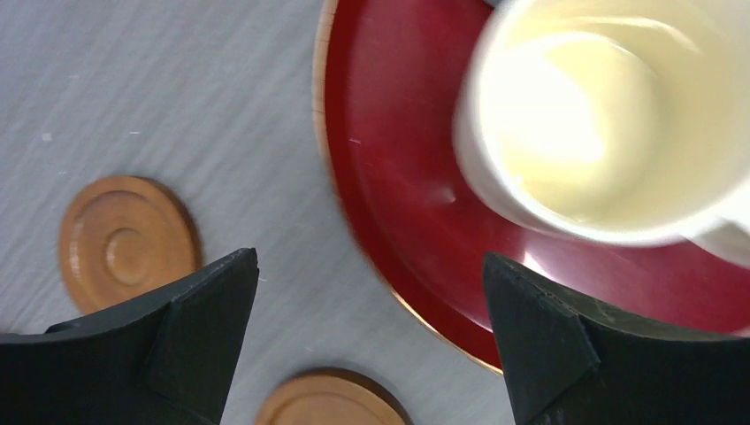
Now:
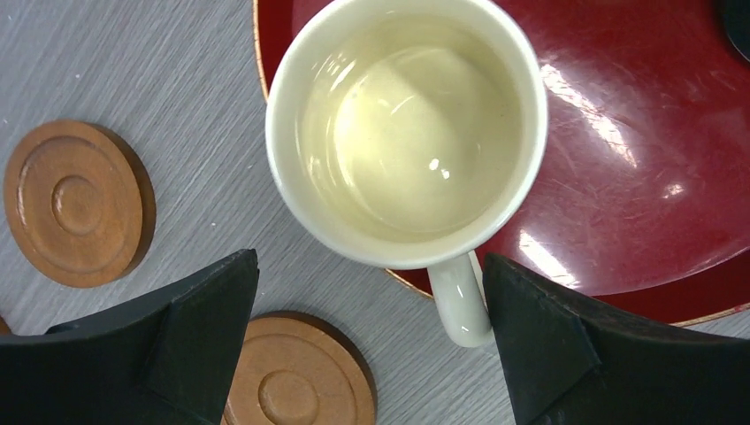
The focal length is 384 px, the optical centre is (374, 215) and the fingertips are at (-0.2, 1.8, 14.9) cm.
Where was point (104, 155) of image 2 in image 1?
[157, 209]
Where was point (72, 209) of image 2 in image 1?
[122, 260]
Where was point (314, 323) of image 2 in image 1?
[362, 382]
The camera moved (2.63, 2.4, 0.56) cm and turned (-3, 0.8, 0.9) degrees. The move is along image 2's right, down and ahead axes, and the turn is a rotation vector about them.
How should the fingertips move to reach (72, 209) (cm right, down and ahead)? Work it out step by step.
Match in image 1: (122, 260)
Lens distortion: small
Without the rotation = (122, 260) rotated by (3, -0.8, -0.9) degrees = (116, 244)
Disparity in x = 116 - 72 = 44 px
Pixels from centre = 116 - 374 = -258 px
Depth = (focal length * move right - pixels from centre * move ahead) / disparity = (384 * 2.63 - (-258) * 0.56) / 44 = (1009.92 - (-144.48)) / 44 = 1154.4 / 44 = 26.2 cm
Right of the camera ~ -21.0 cm
Down from the camera ~ -0.4 cm
From the fingertips = (right, down, depth) - fingertips = (-21.0, -0.4, 26.2) - (-0.2, 1.8, 14.9) = (-20.8, -2.2, 11.3) cm
If I closed now, would that point be between the fingertips? no
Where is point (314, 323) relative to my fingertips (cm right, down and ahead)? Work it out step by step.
Match in image 1: (362, 382)
Lens distortion: small
Without the rotation = (362, 382) rotated by (3, -0.8, -0.9) degrees = (359, 359)
Disparity in x = 359 - 314 = 45 px
Pixels from centre = 359 - 374 = -15 px
Depth = (focal length * move right - pixels from centre * move ahead) / disparity = (384 * 2.63 - (-15) * 0.56) / 45 = (1009.92 - (-8.4)) / 45 = 1018.32 / 45 = 22.6 cm
Right of the camera = (x - centre x) * depth / focal length = (314 - 374) * 22.6 / 384 = -3.5 cm
Down from the camera = (y - centre y) * depth / focal length = (323 - 215) * 22.6 / 384 = 6.4 cm
From the fingertips = (right, down, depth) - fingertips = (-3.5, 6.4, 22.6) - (-0.2, 1.8, 14.9) = (-3.3, 4.6, 7.7) cm
If I closed now, would that point be between the fingertips? no
